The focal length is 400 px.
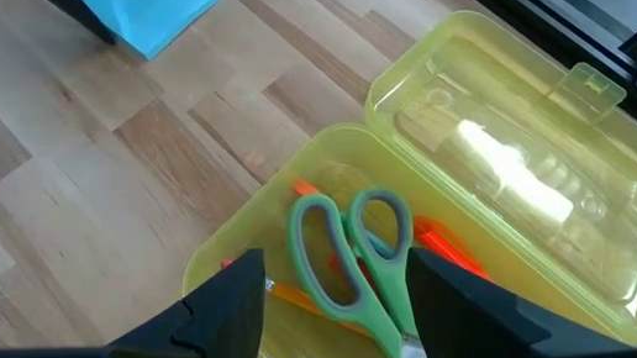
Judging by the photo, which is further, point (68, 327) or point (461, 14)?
point (461, 14)

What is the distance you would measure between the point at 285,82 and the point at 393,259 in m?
0.143

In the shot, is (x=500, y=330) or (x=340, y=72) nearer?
(x=500, y=330)

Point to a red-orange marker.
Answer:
(443, 247)

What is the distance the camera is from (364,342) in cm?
22.3

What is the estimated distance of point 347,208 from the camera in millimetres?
228

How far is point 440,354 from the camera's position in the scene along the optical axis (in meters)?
0.085

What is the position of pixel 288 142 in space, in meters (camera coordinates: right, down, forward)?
(-0.020, -0.024, 0.264)

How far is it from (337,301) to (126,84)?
19.8 cm

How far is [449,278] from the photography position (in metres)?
0.084

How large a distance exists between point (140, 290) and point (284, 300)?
8.2 cm

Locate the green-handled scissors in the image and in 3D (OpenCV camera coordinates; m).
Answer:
(352, 263), at (0.018, 0.045, 0.210)

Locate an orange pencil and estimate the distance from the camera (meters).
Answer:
(296,296), 0.223 meters

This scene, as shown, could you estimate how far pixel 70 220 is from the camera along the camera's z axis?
229 mm

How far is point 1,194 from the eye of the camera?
22.9cm

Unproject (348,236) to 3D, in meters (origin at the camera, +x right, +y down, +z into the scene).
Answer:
(0.017, 0.032, 0.225)

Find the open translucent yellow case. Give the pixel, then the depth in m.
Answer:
[519, 158], 0.280 m

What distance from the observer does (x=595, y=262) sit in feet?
0.847

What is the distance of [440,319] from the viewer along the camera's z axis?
0.085 meters

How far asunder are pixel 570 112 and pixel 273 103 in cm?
21.6

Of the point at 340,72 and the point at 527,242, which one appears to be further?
the point at 340,72
